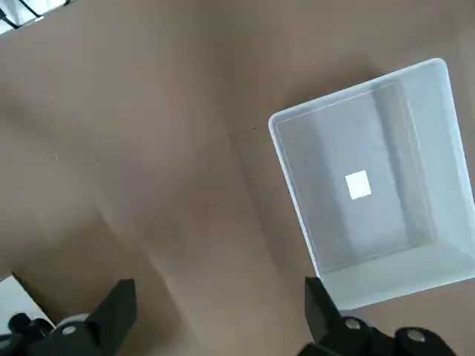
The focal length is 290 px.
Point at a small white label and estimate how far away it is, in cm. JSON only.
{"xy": [357, 181], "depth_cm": 50.1}
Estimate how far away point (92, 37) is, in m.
0.48
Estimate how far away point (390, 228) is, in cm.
51.4
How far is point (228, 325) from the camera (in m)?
0.57
